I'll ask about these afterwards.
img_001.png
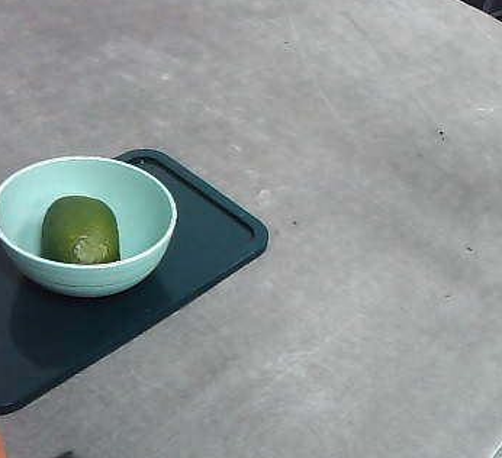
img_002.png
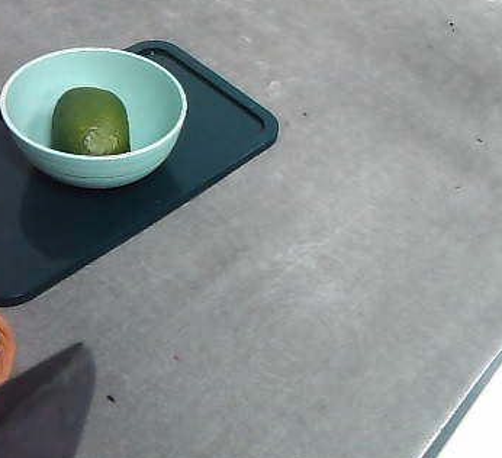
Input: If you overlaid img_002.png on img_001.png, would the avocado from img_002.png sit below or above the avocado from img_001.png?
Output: Above.
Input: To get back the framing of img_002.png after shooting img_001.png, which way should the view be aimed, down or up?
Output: Down.
